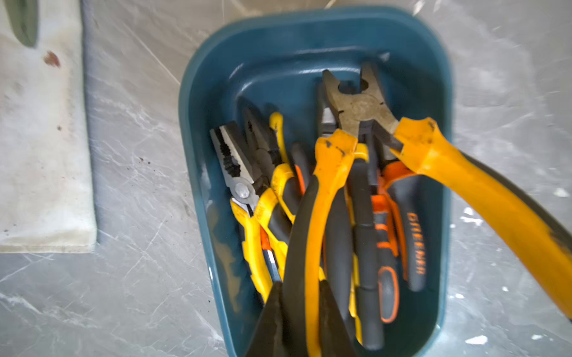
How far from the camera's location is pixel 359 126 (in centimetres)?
13.3

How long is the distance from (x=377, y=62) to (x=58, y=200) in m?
0.284

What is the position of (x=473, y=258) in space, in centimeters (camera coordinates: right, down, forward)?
(20.4, 8.1, 22.6)

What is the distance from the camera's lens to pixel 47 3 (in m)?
0.160

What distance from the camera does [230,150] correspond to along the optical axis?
14.3 cm

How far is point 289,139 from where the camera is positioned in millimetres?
189

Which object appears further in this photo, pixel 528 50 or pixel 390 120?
pixel 528 50

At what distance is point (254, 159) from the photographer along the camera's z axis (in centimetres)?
15.3

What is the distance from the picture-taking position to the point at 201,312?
0.758 feet

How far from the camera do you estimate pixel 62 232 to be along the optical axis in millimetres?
199

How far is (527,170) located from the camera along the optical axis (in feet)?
0.671

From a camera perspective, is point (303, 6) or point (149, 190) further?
point (149, 190)

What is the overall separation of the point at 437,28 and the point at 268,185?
18.9cm

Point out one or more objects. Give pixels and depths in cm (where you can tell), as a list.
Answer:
- pale cloth (35, 152)
- blunt-nosed plier (359, 118): 13.3 cm

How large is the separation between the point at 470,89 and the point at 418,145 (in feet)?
0.495

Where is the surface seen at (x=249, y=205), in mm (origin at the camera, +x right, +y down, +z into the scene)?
(-27, 18, 160)

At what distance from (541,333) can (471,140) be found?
25.5 cm
